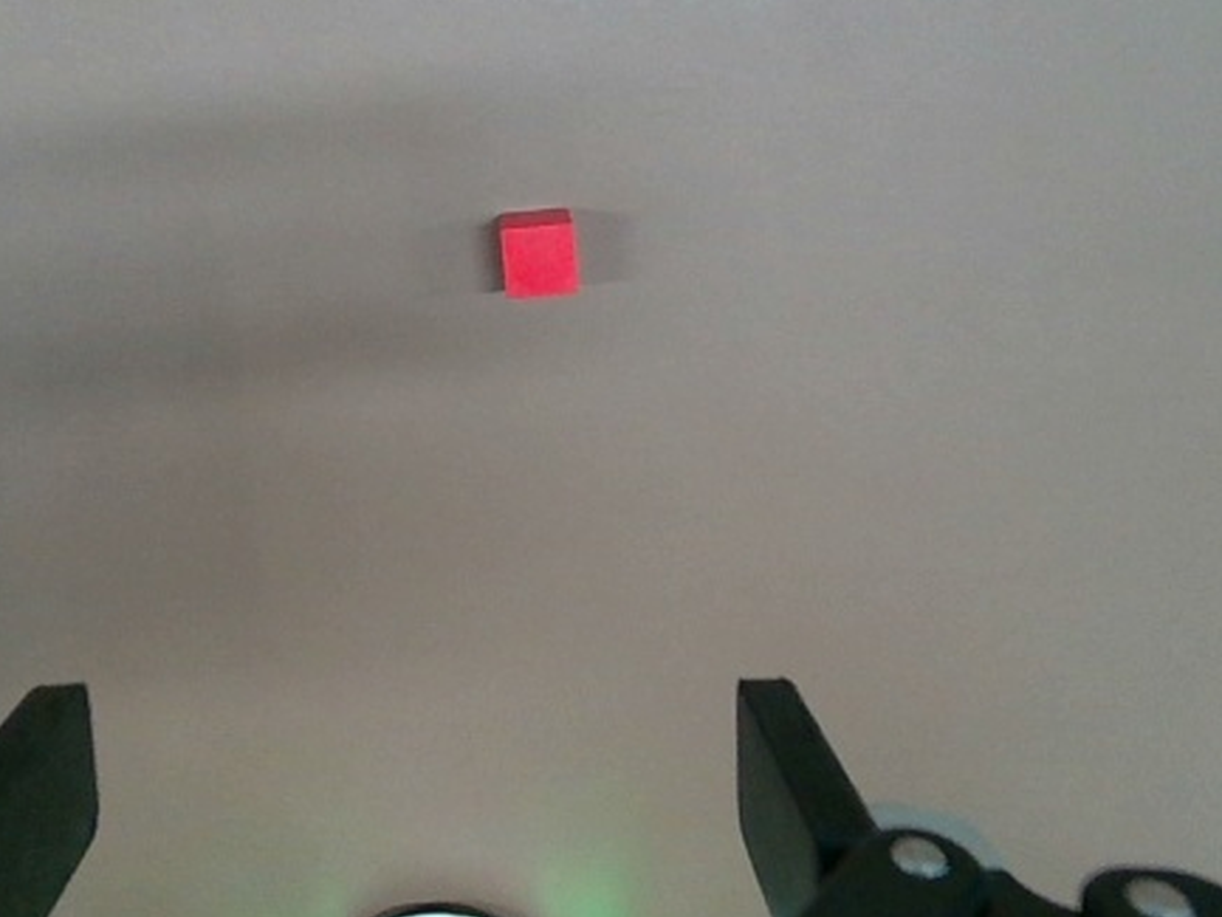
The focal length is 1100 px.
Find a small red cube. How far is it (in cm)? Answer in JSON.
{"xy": [543, 266], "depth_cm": 52.7}
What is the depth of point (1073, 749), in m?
0.651
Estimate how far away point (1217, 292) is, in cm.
56.6
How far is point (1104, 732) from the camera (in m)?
0.647
